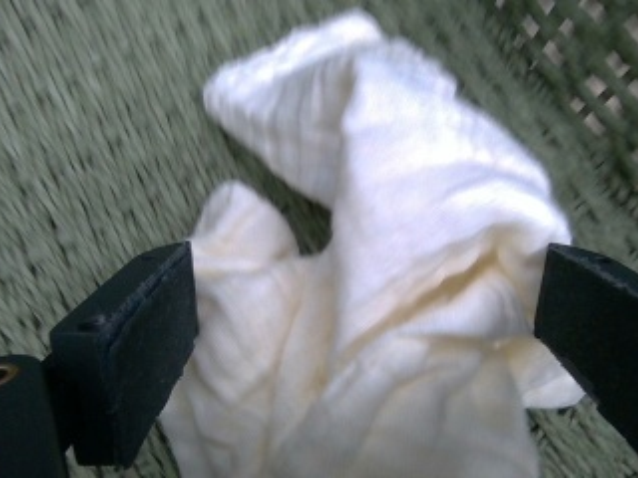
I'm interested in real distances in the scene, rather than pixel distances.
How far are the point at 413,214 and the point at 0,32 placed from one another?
168 millimetres

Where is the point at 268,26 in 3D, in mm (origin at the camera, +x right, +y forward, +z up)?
(-18, 157, 77)

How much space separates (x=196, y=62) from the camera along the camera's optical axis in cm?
15.6

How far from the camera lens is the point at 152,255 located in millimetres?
90

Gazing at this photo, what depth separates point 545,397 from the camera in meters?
0.11

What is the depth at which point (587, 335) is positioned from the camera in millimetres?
81

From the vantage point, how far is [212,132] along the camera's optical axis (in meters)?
0.15

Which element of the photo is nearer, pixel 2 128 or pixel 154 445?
pixel 154 445

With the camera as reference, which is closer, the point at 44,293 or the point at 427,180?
the point at 427,180

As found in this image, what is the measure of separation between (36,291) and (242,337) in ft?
0.27

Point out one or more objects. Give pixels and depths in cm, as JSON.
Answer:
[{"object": "cloth", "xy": [385, 200], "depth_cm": 9.5}]

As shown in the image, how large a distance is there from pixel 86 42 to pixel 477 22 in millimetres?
142

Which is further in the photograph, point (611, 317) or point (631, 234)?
point (631, 234)

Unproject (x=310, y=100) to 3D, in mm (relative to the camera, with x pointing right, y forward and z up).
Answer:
(-2, 109, 35)

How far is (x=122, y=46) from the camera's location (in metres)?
0.16

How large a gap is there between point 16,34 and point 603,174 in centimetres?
21.3

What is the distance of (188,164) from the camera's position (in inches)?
5.88

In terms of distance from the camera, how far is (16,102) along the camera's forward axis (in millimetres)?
155
